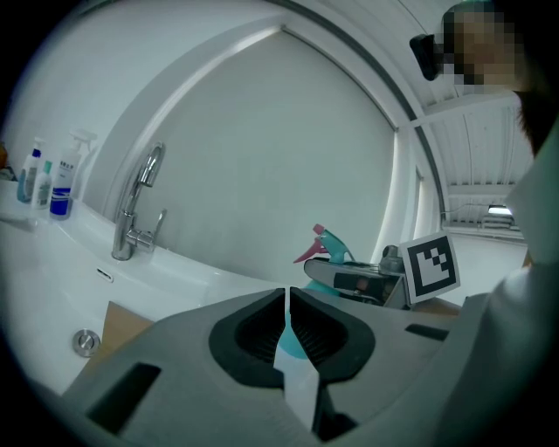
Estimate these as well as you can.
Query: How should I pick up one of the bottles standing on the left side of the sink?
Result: Grip it around the body and keep it upright.
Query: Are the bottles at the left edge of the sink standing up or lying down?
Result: Standing upright
Query: Tell me which of the spot at [315, 216] and the spot at [247, 285] sits nearer to the lens.
Result: spot at [247, 285]
Query: The spot at [327, 250] nearer to the lens than the spot at [244, 117]? (Y/N)
Result: Y
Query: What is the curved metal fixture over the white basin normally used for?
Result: It is a faucet, used to run water into the sink.
Query: What distance separates the spot at [244, 224] from the camera in cm? Number only.
Result: 53.9
